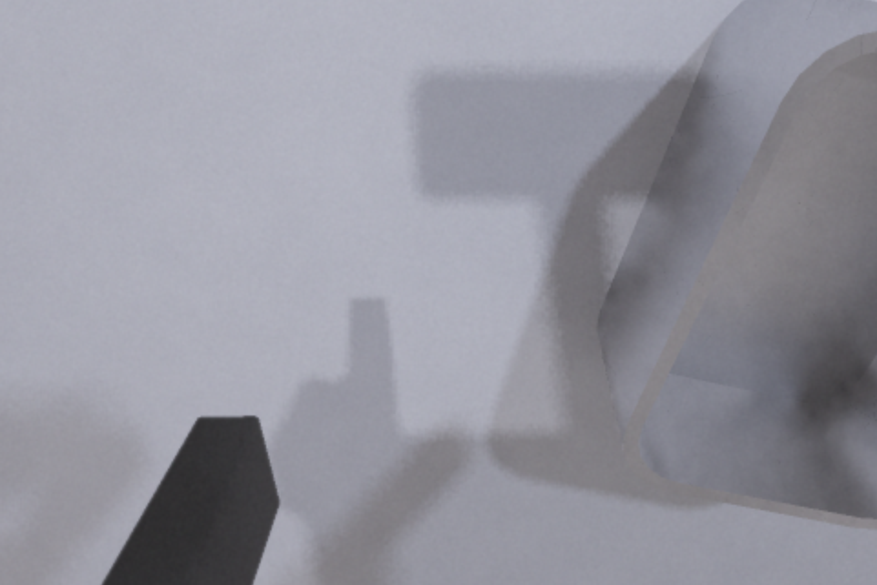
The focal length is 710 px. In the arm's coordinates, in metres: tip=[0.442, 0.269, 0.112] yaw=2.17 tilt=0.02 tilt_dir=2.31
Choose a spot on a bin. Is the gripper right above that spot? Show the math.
Bin: at (841, 254)
Spot straight below the gripper: (539, 168)
Error right in the picture ≈ 0.093 m
Error up in the picture ≈ -0.032 m
Picture right, in the arm's axes = (cos(yaw), sin(yaw)) = (cos(2.17), sin(2.17)) = (-0.564, 0.826)
Picture up, in the arm's axes = (-sin(yaw), cos(yaw)) = (-0.826, -0.564)
Move = error right × picture right + error up × picture up = 0.093 × (-0.564, 0.826) + (-0.032) × (-0.826, -0.564) = (-0.026, 0.095) m
Goal = tip + move = (0.442, 0.269) + (-0.026, 0.095) = (0.416, 0.364) m
Distance to move = √((-0.026)² + 0.095²) = 0.098 m
Lined up (within 0.02 m)? 0.098 ≥ 0.02, so no
